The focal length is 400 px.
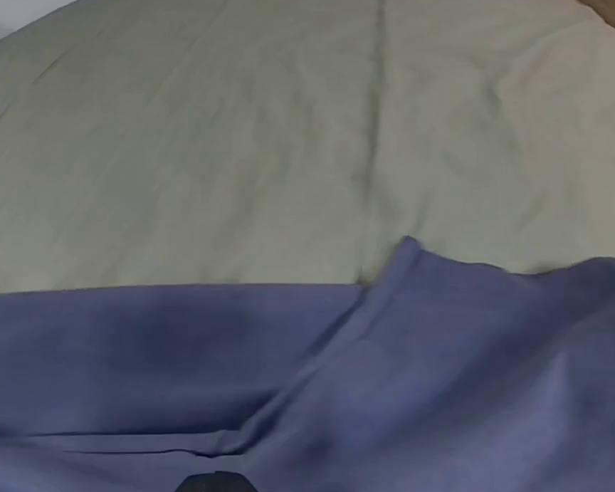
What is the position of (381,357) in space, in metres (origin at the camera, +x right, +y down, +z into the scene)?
(0.034, 0.048, 0.175)

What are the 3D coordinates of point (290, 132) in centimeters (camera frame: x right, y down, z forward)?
(-1.0, -8.7, 30.7)

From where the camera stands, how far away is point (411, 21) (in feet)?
1.396

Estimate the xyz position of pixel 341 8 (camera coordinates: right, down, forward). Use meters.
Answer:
(0.056, -0.297, 0.463)

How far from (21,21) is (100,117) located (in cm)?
90.9

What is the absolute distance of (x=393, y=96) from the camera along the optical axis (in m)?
0.326

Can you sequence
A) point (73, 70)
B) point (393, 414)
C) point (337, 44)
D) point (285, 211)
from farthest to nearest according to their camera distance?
point (73, 70) → point (337, 44) → point (285, 211) → point (393, 414)

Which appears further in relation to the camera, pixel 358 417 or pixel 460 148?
pixel 460 148

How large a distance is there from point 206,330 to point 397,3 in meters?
0.478

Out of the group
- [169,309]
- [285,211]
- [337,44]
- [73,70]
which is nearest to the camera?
[169,309]

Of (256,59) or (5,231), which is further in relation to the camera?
(256,59)

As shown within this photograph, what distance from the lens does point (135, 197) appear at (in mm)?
282

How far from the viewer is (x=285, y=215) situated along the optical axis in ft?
0.835

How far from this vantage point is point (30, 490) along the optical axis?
4.99 inches

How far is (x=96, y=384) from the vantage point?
0.559ft

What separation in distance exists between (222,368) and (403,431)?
8.8 cm

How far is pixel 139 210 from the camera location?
10.75 inches

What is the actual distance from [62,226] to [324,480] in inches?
10.35

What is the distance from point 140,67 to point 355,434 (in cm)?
45.7

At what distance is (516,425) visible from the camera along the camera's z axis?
14.1 centimetres

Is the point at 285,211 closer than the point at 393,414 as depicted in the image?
No

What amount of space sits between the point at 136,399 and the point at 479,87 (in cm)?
35.7

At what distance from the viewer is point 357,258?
0.230 meters
